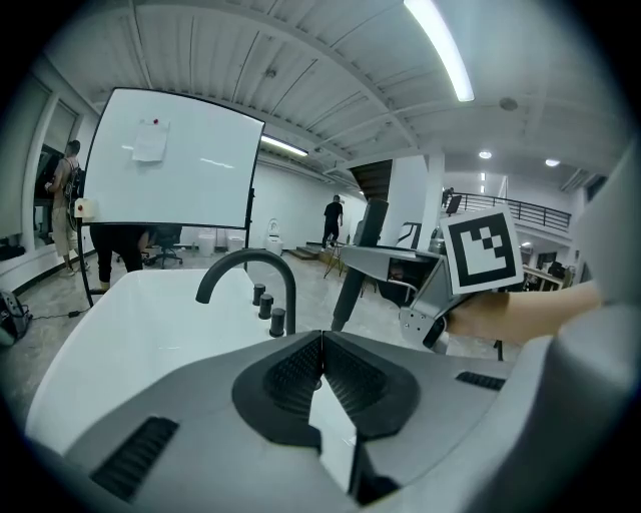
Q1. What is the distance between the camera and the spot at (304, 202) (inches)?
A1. 190.9 in

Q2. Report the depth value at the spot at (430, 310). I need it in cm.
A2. 12.0 cm

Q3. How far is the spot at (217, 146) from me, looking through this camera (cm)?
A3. 82.1 cm

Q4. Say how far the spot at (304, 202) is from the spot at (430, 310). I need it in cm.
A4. 509.6 cm

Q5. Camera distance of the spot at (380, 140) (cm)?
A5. 256.3 cm

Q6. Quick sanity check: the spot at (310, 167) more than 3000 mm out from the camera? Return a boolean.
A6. true

